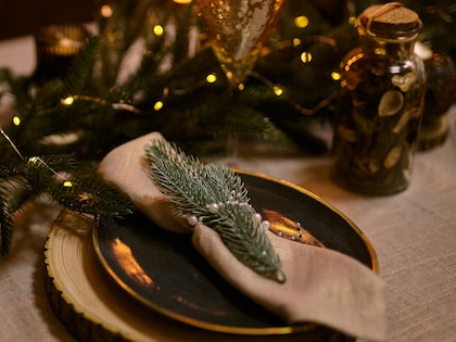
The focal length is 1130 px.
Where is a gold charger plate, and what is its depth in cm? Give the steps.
Location: (197, 281)
Edges: (114, 279), (362, 233)
Size in the image = sqrt((362 - 114)**2 + (279 - 233)**2) = 252 px
Physical size ~ 23.3 cm
Depth = focal length * physical size / size in the image = 1130 * 23.3 / 252 = 104.5 cm
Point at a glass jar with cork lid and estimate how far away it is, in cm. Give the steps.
Location: (380, 102)
Edges: (367, 193), (393, 2)
Size in the image = sqrt((393 - 367)**2 + (193 - 2)**2) = 193 px
Physical size ~ 20.3 cm
Depth = focal length * physical size / size in the image = 1130 * 20.3 / 193 = 118.9 cm
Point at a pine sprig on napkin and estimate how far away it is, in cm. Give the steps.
Location: (215, 204)
Edges: (152, 142), (285, 275)
Size in the image = sqrt((285 - 152)**2 + (275 - 142)**2) = 188 px
Physical size ~ 17.6 cm
Depth = focal length * physical size / size in the image = 1130 * 17.6 / 188 = 105.8 cm
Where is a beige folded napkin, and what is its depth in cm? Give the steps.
Location: (301, 263)
Edges: (101, 165), (383, 328)
Size in the image = sqrt((383 - 101)**2 + (328 - 165)**2) = 326 px
Physical size ~ 28.3 cm
Depth = focal length * physical size / size in the image = 1130 * 28.3 / 326 = 98.1 cm
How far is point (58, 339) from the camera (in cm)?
101.3
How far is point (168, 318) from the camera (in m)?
0.985
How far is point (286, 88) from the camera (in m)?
1.344
